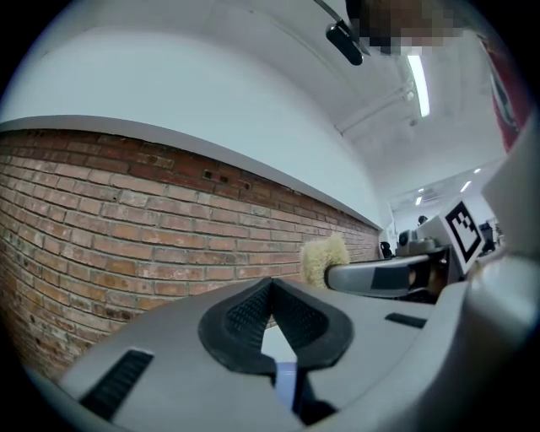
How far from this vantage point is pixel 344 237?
1.184 m

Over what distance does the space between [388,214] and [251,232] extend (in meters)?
3.223

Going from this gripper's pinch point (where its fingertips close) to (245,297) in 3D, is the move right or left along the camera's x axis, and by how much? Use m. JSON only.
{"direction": "left", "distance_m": 0.023}

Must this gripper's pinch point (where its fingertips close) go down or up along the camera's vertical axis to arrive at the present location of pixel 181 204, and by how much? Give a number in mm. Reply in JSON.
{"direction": "up", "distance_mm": 98}

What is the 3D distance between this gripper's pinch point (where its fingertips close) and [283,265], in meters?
0.594

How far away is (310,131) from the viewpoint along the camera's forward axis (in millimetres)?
985

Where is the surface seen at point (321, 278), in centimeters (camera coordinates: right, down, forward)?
(5.2, 6.2, 11.6)

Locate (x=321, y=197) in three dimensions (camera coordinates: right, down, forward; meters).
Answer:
(0.377, -0.133, 0.885)

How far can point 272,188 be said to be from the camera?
0.737 metres

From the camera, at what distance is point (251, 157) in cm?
51.8

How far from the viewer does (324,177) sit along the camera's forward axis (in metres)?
0.888

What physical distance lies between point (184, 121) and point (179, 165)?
18.2 centimetres

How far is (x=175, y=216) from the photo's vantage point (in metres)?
0.421

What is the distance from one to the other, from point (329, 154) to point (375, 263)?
4.219 feet

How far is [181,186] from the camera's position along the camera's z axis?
454mm

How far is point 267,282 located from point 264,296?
0.012 metres

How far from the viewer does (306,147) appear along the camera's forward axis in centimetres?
84.6

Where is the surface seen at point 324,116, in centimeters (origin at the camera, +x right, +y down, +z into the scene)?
(80.7, -145.4, 150.4)

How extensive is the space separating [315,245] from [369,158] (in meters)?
3.774

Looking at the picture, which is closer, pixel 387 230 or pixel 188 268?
pixel 188 268

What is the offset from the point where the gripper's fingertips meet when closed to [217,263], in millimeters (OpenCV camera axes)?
(-214, 136, 361)

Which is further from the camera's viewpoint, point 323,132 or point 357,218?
point 357,218

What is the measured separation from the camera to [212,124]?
0.435m

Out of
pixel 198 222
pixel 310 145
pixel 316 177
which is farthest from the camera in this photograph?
pixel 310 145

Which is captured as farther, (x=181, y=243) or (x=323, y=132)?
(x=323, y=132)

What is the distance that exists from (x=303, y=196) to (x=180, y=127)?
80.9cm

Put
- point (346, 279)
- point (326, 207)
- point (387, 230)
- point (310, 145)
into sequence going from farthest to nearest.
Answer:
point (387, 230)
point (326, 207)
point (310, 145)
point (346, 279)
